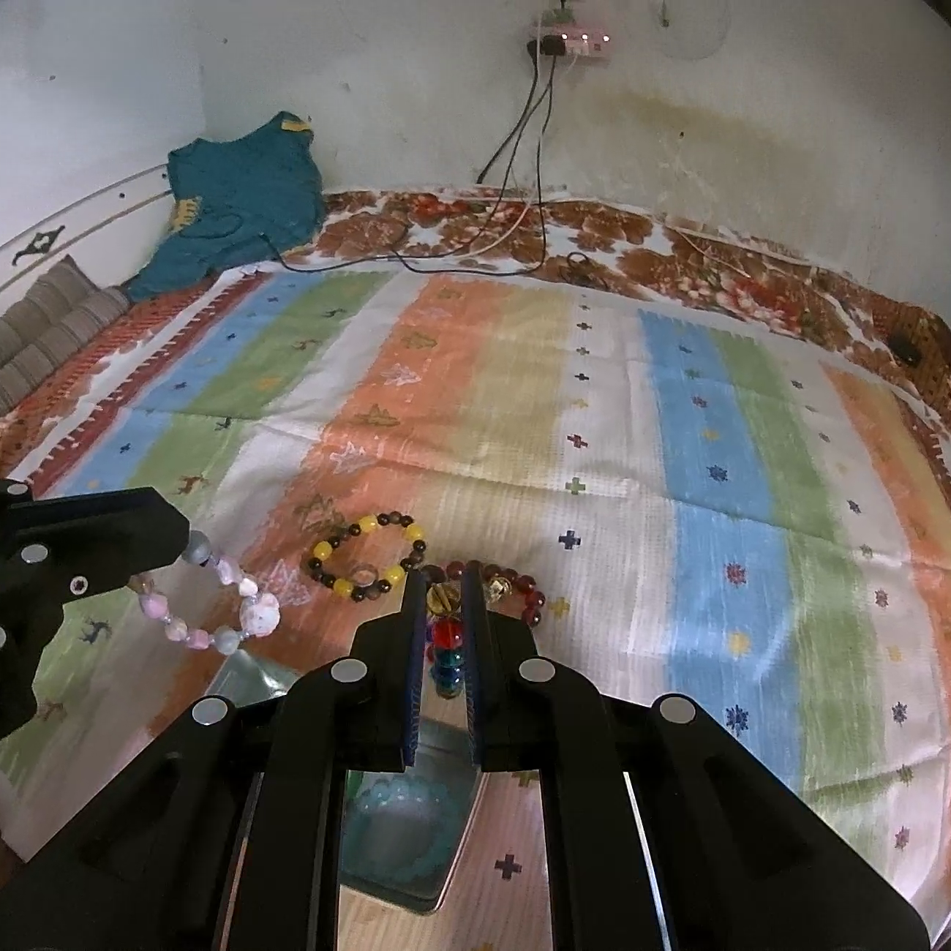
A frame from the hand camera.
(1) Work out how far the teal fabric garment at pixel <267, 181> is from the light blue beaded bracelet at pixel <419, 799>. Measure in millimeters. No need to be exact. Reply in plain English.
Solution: The estimated distance from the light blue beaded bracelet at pixel <419, 799> to the teal fabric garment at pixel <267, 181> is 1148 mm.
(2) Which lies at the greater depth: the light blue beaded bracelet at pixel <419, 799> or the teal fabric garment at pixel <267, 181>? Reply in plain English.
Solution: Measured from the camera, the farther of the light blue beaded bracelet at pixel <419, 799> and the teal fabric garment at pixel <267, 181> is the teal fabric garment.
